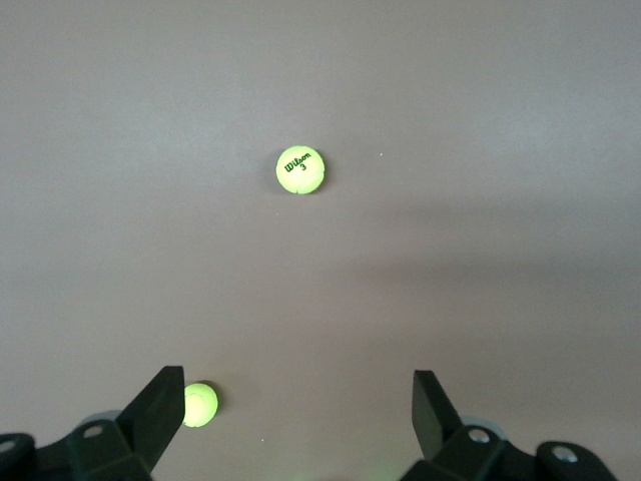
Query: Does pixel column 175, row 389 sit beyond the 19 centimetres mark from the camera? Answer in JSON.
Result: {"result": false}
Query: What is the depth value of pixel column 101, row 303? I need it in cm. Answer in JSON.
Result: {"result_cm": 64.3}
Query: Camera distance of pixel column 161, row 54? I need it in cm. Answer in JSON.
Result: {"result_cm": 56.7}
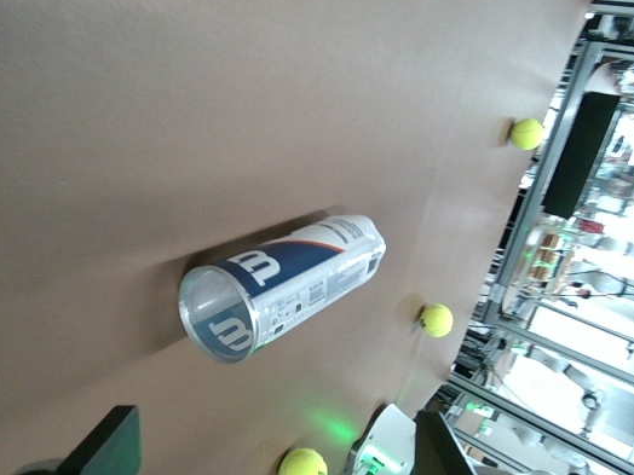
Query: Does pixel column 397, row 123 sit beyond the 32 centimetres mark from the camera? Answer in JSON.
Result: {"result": true}
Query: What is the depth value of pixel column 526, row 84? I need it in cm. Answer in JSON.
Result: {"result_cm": 103.5}
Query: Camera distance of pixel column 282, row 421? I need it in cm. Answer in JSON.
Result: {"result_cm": 58.7}
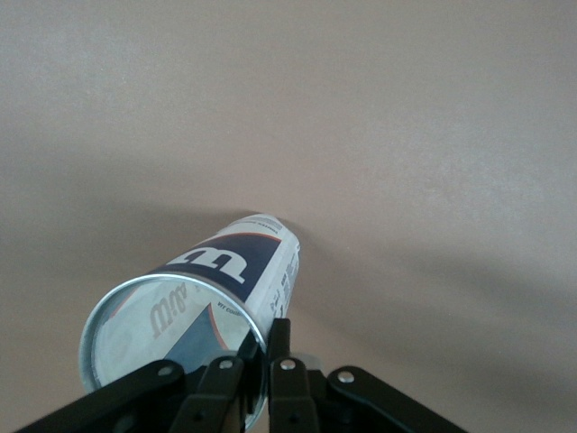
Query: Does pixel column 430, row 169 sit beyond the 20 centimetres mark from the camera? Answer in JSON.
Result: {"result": true}
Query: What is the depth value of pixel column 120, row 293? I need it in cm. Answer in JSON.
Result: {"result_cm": 14.8}
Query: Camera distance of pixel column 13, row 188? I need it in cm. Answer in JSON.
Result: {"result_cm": 33.0}
